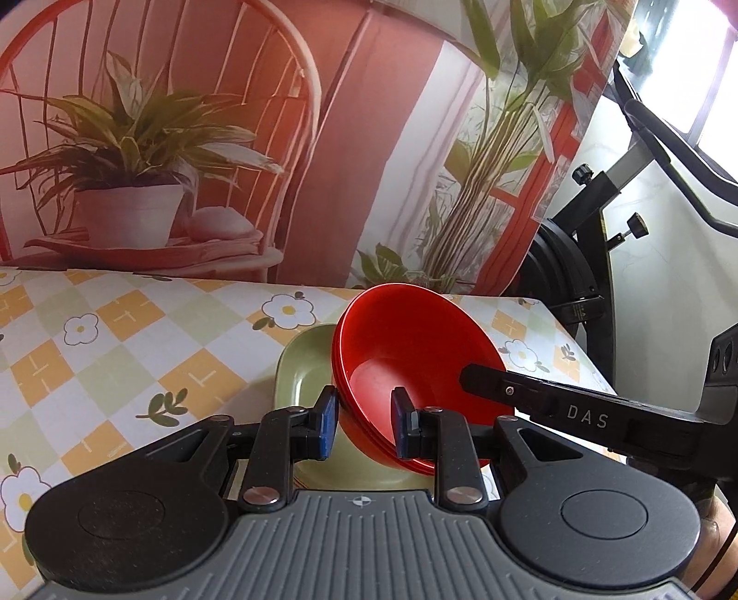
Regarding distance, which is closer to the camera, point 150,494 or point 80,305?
point 150,494

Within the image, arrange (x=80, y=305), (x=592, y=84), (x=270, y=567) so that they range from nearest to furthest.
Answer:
1. (x=270, y=567)
2. (x=80, y=305)
3. (x=592, y=84)

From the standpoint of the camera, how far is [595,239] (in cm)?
63.4

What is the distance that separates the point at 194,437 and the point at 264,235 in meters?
0.41

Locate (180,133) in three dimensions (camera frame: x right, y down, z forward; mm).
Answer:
(-196, -192, 300)

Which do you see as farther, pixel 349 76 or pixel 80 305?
pixel 349 76

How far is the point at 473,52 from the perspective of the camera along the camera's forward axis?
1.111ft

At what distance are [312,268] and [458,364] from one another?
1.185 feet

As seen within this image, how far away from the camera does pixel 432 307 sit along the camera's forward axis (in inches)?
8.41

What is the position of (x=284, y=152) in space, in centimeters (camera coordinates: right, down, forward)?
(-9.2, -18.9, 37.3)

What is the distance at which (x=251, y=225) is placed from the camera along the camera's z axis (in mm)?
439

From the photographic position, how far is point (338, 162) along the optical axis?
41.5cm

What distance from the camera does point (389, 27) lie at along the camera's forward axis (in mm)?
282

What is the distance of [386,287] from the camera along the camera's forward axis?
19.8cm

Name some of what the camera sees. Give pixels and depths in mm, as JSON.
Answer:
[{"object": "exercise bike", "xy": [595, 259], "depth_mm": 642}, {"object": "table", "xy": [139, 360], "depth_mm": 256}, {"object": "stacked bowls", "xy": [415, 365], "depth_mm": 221}]

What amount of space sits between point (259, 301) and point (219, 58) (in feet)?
0.86

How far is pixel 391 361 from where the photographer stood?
216 mm

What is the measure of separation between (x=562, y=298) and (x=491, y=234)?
10.51 inches
